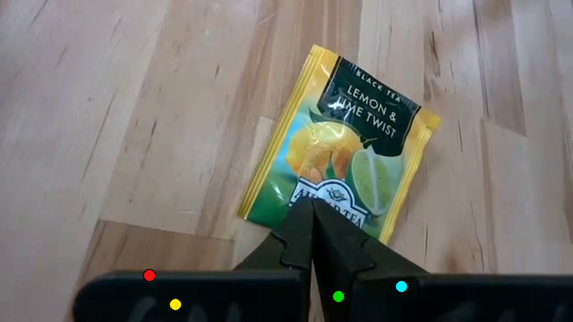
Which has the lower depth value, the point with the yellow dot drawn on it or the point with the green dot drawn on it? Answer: The point with the yellow dot drawn on it.
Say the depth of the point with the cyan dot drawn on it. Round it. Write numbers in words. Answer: Four centimetres.
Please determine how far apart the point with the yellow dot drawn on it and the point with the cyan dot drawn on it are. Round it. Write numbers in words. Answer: Three centimetres.
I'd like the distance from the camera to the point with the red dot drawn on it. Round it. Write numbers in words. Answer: Three centimetres.
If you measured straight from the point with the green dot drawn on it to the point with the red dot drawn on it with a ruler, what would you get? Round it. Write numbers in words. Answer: Five centimetres.
